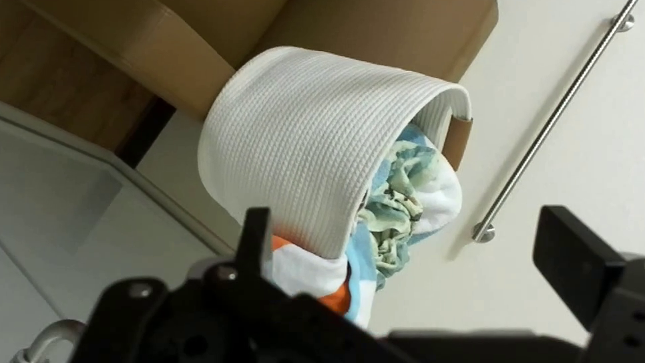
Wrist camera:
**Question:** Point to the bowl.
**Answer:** I don't see a bowl.

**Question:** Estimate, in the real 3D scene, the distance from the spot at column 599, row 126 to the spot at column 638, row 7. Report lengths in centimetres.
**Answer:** 30.5 cm

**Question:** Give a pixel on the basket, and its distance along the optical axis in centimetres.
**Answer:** column 293, row 137, 71.1 cm

